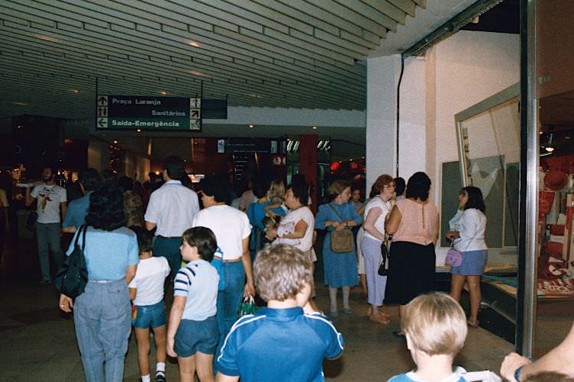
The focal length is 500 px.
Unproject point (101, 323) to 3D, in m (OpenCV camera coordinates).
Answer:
(-1.25, 0.89, 3.34)

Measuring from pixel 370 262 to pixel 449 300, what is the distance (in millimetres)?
4182

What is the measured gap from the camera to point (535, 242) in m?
4.19

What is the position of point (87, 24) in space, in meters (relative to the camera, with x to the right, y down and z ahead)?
(-2.47, -2.07, 6.20)

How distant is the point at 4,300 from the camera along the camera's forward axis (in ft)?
22.5

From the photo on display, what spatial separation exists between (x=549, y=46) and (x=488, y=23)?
4.53 m

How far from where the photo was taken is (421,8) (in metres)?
5.61

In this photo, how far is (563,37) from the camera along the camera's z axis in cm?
404

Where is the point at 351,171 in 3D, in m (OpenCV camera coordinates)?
(3.05, -0.94, 23.57)

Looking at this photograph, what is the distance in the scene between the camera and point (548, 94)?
4118mm

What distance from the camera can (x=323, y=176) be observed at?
16.6 meters

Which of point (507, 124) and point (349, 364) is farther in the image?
point (507, 124)

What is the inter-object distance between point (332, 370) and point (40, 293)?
4.92 m

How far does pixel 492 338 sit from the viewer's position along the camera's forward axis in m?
5.43

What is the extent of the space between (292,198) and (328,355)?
11.7 ft

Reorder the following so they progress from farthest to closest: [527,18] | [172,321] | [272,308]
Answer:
1. [527,18]
2. [172,321]
3. [272,308]

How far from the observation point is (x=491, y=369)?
4.56 metres

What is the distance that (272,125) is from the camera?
13.4 m

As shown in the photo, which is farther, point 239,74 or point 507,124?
point 239,74

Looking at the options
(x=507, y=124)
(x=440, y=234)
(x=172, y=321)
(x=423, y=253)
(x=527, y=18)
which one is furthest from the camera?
(x=440, y=234)

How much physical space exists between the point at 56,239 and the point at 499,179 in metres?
6.72

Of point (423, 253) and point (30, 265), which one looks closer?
point (423, 253)

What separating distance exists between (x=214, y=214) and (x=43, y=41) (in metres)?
4.52
